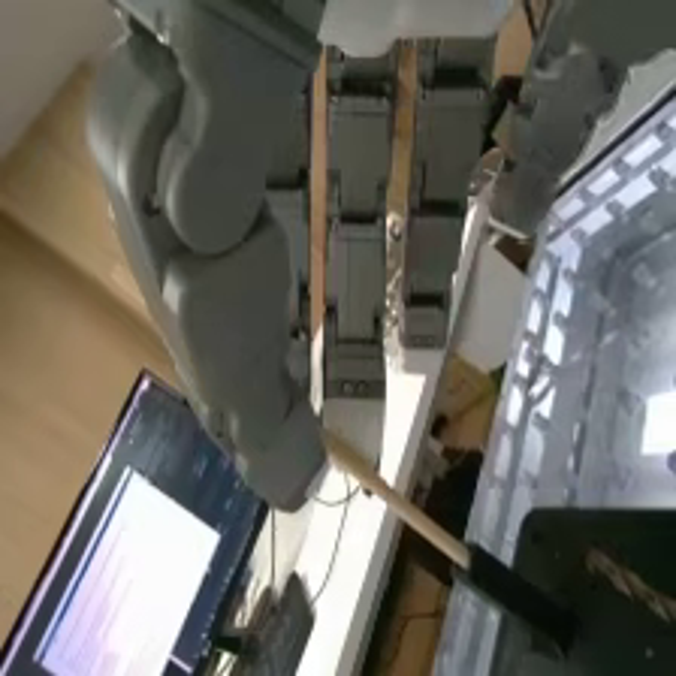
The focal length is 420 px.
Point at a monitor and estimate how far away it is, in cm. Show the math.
Position in the image: (137, 529)
Endpoints: (67, 520), (228, 601)
Apparent span = sqrt((228 - 67)^2 + (601 - 520)^2) = 180 px
Real span ≈ 32.3 cm
Depth = focal length * real span / apparent span = 420 * 32.3 / 180 = 75.4 cm
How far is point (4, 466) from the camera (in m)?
2.128
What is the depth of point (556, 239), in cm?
28.5
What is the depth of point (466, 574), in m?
0.145
